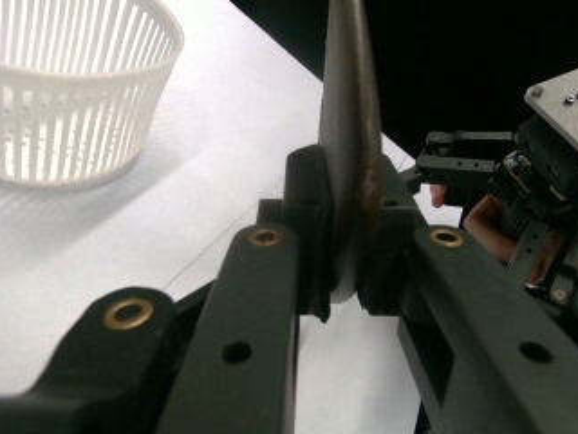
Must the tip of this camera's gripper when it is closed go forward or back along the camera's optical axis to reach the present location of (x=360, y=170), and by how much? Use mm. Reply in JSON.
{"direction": "back", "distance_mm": 31}

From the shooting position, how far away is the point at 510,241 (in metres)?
0.25

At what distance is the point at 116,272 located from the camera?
0.799 ft

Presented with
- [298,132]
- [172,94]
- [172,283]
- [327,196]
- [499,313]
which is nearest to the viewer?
[499,313]

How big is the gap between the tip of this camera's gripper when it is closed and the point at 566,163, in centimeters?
18.2

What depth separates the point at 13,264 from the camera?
8.60 inches

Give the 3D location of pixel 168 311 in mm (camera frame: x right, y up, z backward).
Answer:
(-19, -15, -64)

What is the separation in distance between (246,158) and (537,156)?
0.774ft

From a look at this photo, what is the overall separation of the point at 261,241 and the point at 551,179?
0.701 ft

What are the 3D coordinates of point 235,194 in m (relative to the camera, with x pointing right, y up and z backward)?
(-0.045, 0.019, -0.334)

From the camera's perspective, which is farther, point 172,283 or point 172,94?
point 172,94

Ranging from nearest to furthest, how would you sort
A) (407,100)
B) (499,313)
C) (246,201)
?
(499,313)
(246,201)
(407,100)

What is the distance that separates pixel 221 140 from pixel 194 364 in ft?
1.08

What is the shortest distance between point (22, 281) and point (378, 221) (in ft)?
0.70

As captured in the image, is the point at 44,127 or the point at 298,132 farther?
the point at 298,132

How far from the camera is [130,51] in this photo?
0.29 metres

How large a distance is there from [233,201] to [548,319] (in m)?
0.28

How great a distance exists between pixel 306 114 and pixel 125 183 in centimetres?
25.3

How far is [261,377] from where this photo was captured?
2.04 inches

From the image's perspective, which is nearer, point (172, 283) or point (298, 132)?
point (172, 283)

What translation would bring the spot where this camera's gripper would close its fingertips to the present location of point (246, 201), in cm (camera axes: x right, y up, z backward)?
(-4.5, 0.8, -22.8)

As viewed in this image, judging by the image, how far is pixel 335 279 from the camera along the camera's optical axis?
91mm

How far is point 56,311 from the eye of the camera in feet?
0.70

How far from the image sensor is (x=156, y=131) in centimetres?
33.2

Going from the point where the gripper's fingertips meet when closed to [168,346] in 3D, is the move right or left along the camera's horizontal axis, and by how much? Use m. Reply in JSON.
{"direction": "left", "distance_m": 0.028}

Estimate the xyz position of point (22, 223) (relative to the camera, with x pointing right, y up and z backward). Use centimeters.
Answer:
(-15.5, -0.4, -23.4)

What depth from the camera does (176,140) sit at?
338mm
